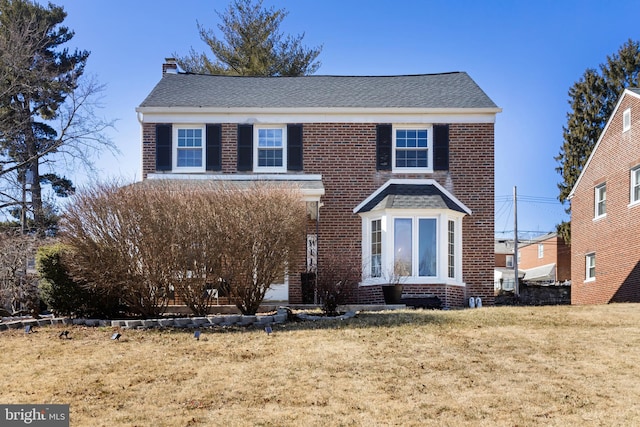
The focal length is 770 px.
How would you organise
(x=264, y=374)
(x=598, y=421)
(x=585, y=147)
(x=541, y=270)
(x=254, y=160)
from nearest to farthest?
(x=598, y=421)
(x=264, y=374)
(x=254, y=160)
(x=585, y=147)
(x=541, y=270)

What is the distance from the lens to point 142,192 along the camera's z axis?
15.1 meters

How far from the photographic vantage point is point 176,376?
1068 cm

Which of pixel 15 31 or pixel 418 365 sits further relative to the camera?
pixel 15 31

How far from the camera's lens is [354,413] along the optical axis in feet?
29.5

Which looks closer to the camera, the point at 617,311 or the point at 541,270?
the point at 617,311

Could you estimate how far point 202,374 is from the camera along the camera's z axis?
35.2ft

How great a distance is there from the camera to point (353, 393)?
9.69 meters

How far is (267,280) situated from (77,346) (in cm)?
394

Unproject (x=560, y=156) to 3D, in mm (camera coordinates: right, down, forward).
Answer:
(13576, -3217, 43281)

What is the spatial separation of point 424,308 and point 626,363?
732 cm

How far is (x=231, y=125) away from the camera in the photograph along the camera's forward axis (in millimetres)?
20797

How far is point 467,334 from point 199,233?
5426 millimetres

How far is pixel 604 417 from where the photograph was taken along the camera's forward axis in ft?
28.7

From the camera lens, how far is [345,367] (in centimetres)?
1084

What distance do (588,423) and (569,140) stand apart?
36595mm

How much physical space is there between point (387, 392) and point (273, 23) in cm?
3115

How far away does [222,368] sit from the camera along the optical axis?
36.2 ft

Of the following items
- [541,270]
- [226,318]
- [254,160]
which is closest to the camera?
[226,318]

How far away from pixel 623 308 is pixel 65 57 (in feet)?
83.1

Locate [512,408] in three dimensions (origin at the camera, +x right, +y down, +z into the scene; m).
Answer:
(2.28, 2.31, 9.08)

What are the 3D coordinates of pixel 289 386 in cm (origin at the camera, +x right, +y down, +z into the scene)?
(-40, 227, 1004)
